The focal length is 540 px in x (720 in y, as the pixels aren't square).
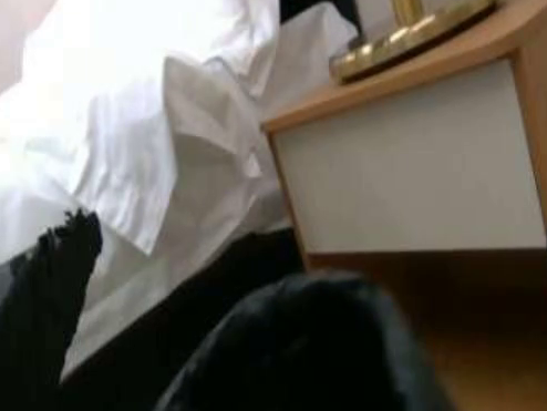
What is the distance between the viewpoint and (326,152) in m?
0.754

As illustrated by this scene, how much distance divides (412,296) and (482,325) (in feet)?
0.411

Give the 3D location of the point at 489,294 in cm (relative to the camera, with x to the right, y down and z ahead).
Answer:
(39.1, 12.0, 96.6)

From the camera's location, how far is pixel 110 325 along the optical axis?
2.314 feet

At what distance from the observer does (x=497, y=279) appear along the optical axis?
3.153 ft

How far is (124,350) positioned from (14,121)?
288mm

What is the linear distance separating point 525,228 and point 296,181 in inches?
13.02

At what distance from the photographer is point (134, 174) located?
0.691 m

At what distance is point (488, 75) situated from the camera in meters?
0.566

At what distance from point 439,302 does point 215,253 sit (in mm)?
457

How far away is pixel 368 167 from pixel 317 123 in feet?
0.283

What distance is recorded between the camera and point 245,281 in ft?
2.980

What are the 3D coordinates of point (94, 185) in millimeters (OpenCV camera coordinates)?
(-232, -19, 707)

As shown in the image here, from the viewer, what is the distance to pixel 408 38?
2.203 feet

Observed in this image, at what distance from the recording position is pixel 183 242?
2.443 ft

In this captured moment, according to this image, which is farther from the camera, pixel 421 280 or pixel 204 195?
pixel 421 280

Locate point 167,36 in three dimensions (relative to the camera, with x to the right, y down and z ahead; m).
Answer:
(-0.198, -0.239, 1.030)

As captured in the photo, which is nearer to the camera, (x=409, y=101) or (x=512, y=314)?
(x=409, y=101)

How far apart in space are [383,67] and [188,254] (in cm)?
32.4

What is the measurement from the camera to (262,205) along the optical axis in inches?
33.04
